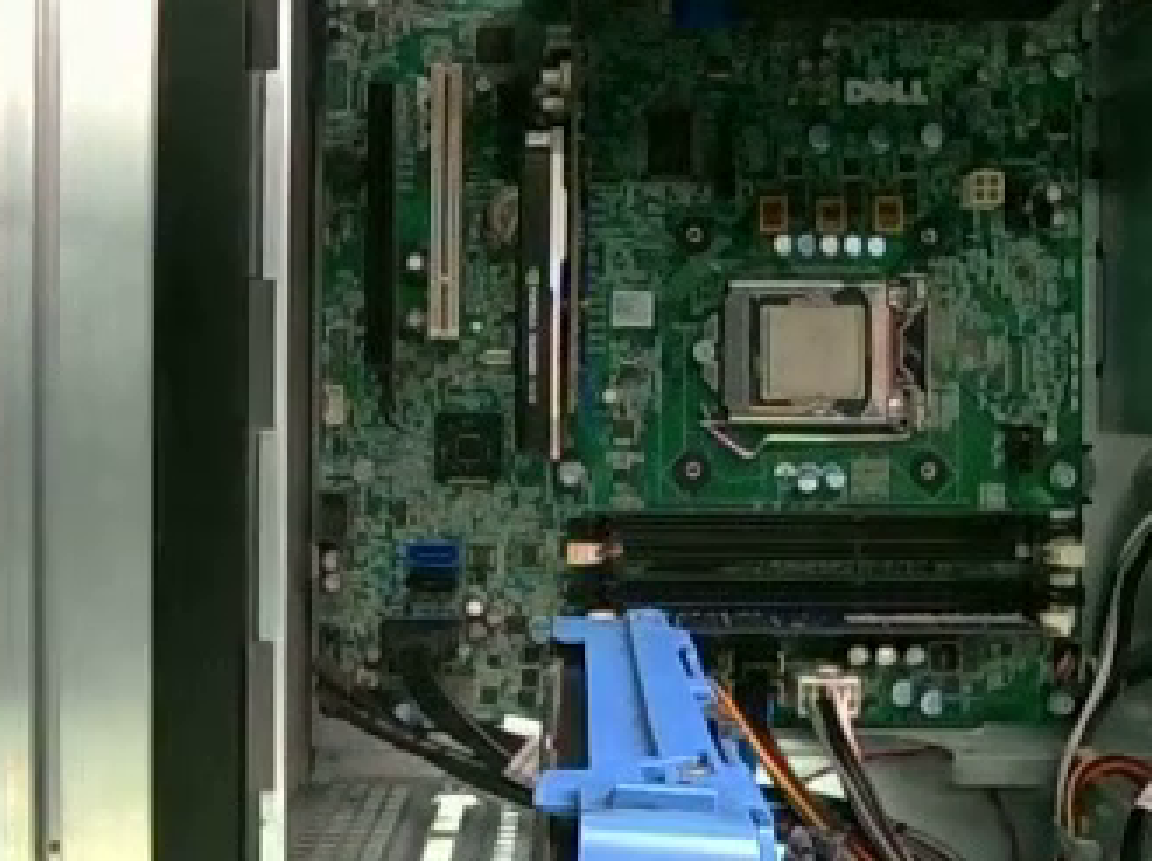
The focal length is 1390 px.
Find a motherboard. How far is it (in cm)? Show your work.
Location: (698, 320)
Endpoints: (321, 336), (1085, 349)
Size in the image = sqrt((1085 - 321)^2 + (349 - 336)^2) = 764 px
Physical size ≈ 24.3 cm
Distance = focal length * physical size / size in the image = 1390 * 24.3 / 764 = 44.2 cm
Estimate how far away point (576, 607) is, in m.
0.428
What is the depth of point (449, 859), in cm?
36.7
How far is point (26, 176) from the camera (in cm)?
46.0
